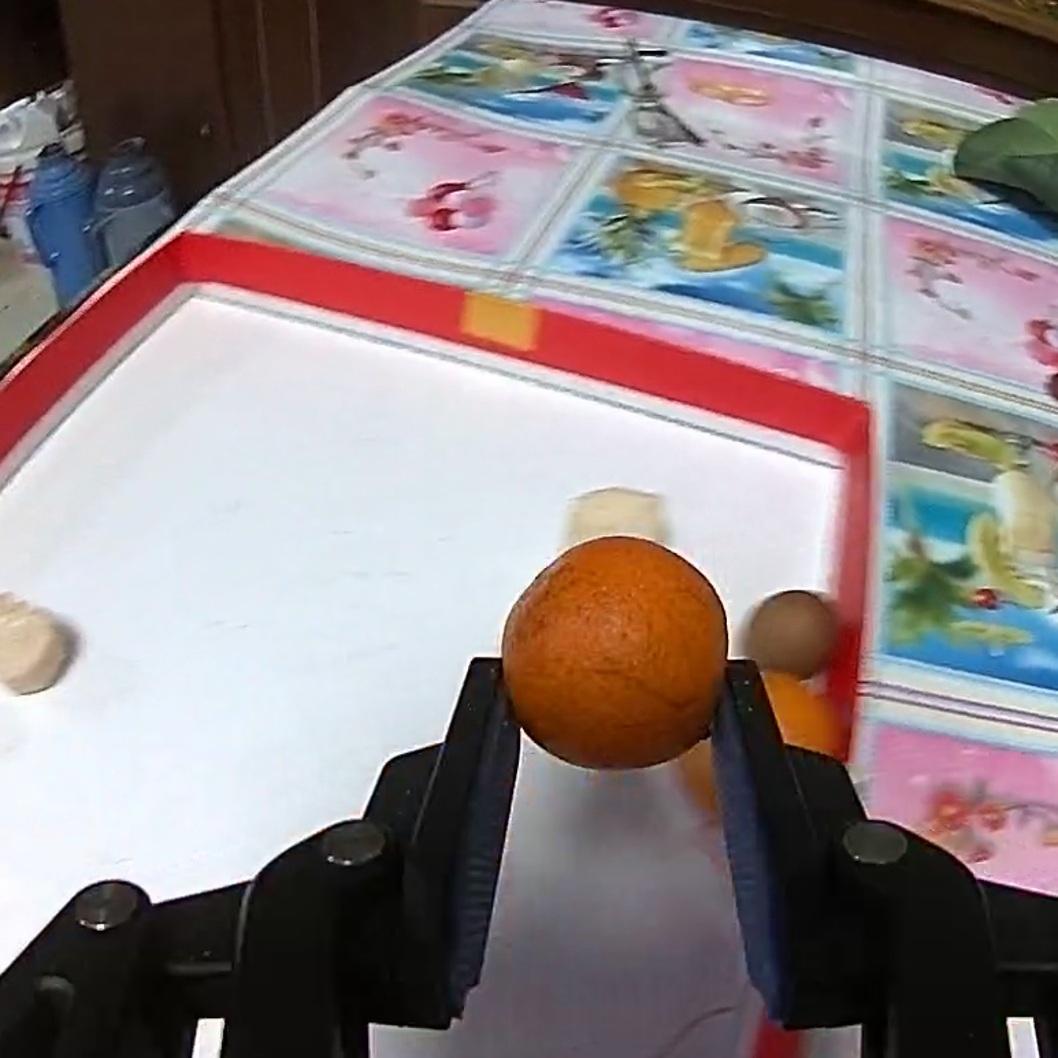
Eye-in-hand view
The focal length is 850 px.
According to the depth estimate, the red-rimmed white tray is 22.6 cm from the camera.
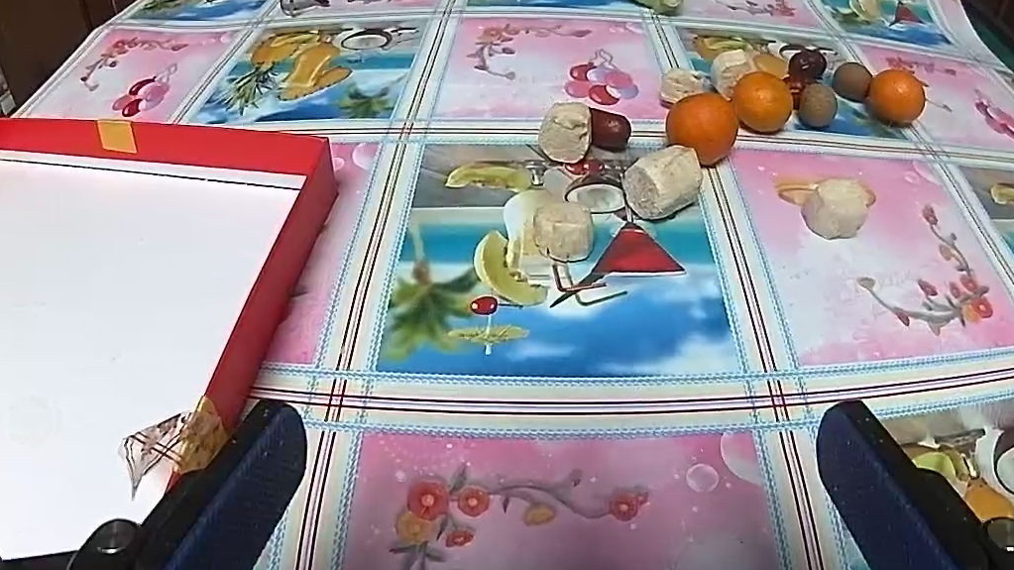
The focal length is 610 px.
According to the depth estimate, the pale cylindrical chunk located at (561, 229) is 21.5 cm from the camera.
